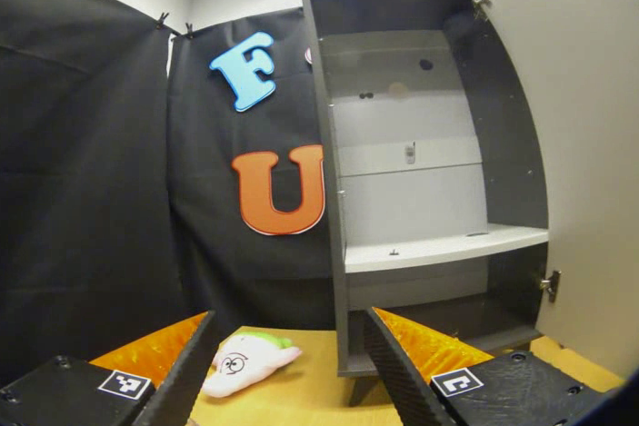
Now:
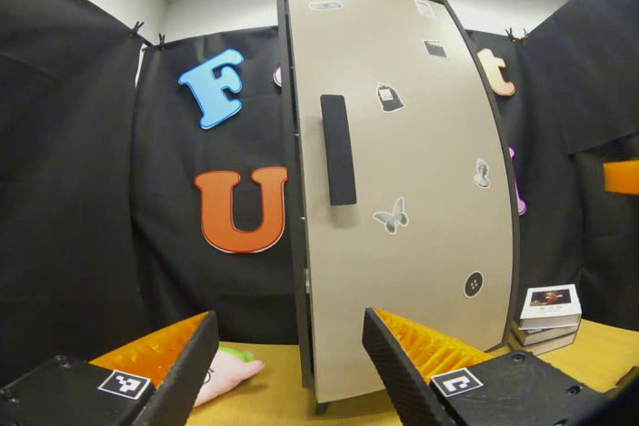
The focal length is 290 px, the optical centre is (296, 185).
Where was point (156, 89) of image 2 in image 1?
[188, 76]
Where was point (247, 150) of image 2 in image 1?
[284, 130]
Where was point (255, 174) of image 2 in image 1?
[293, 154]
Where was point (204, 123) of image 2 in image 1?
[239, 106]
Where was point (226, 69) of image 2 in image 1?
[257, 52]
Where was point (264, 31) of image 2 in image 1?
[291, 12]
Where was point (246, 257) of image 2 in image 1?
[287, 239]
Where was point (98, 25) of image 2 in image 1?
[123, 19]
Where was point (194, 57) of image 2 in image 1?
[224, 43]
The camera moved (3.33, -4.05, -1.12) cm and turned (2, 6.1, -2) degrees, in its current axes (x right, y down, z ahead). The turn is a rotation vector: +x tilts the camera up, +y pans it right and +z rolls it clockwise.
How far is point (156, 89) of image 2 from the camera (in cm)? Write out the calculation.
In image 1: (188, 76)
Lens distortion: too large to triangulate
Estimated depth ≈ 98.7 cm
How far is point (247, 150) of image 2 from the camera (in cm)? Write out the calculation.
In image 1: (284, 130)
Lens distortion: too large to triangulate
Estimated depth ≈ 91.7 cm
